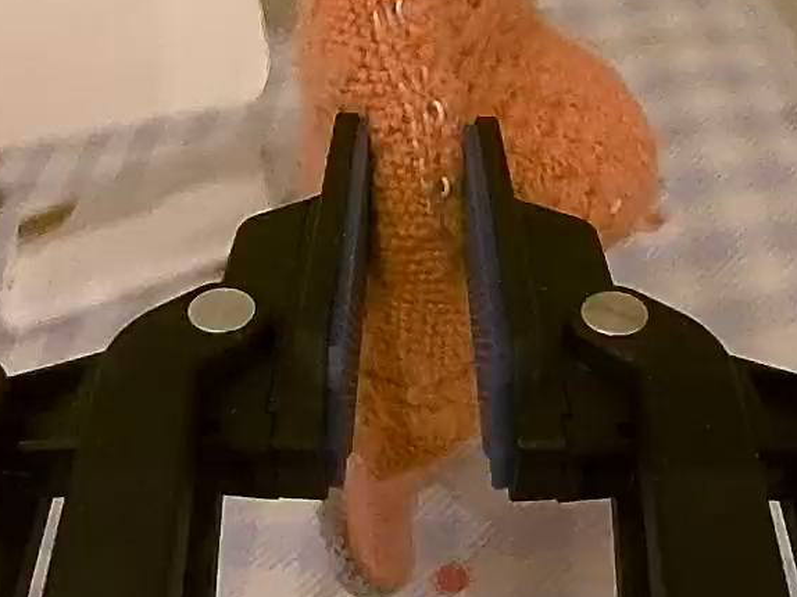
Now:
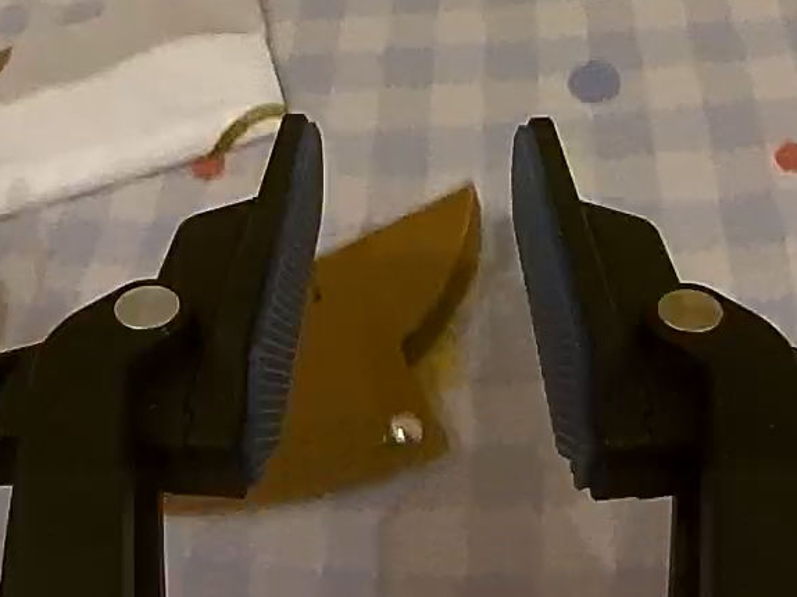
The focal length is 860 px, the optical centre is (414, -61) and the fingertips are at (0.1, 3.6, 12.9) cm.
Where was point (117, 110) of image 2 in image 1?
[159, 238]
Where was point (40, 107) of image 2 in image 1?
[100, 240]
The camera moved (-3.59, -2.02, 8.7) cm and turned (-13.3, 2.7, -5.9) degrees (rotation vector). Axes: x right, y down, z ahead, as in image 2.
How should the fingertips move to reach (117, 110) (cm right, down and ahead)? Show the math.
Match in image 1: (159, 238)
Lens distortion: too large to triangulate
Depth ~ 24.9 cm
Right of the camera ~ -9.1 cm
Down from the camera ~ 5.3 cm
Offset = (right, down, depth) - fingertips = (-9.1, 5.3, 24.9) - (0.1, 3.6, 12.9) = (-9.2, 1.7, 12.0) cm
Between the fingers? no
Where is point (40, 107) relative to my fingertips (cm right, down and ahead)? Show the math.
Match in image 1: (100, 240)
Lens distortion: too large to triangulate
Depth ~ 25.4 cm
Right of the camera ~ -12.0 cm
Down from the camera ~ 5.4 cm
Offset = (right, down, depth) - fingertips = (-12.0, 5.4, 25.4) - (0.1, 3.6, 12.9) = (-12.1, 1.8, 12.5) cm
Between the fingers? no
